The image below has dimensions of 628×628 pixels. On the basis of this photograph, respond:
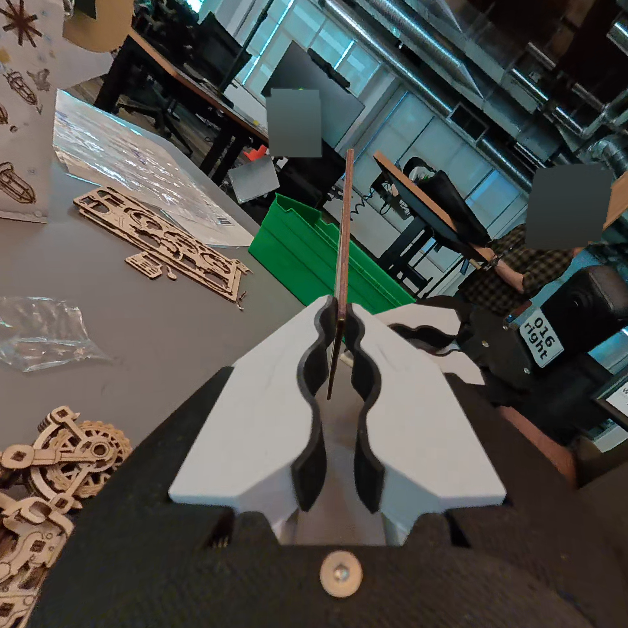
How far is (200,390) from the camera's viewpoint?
90 mm

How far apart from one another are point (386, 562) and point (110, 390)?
0.23m

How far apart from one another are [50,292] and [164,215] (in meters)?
0.25

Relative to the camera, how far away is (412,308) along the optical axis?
24.3cm

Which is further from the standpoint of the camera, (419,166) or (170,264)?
(419,166)

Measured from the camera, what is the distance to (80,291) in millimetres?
281

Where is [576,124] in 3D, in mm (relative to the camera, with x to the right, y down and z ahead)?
(2741, -1966, 3501)

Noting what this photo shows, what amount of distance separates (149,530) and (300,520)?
0.683 ft

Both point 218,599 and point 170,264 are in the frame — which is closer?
point 218,599

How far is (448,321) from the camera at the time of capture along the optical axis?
252mm

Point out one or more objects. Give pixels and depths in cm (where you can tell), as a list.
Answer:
- green bin (318, 254): 53.3 cm
- clear plastic bag (25, 330)
- grey table (66, 263): 29.7 cm
- thin wooden parts sheet (346, 231): 15.3 cm

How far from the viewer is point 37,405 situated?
0.641ft

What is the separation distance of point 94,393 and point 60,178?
11.02 inches

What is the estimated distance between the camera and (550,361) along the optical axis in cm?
24.4

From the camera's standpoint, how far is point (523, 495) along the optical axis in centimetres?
5.9

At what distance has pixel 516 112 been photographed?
14.393 ft

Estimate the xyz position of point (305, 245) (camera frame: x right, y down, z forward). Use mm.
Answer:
(-9, -103, 539)
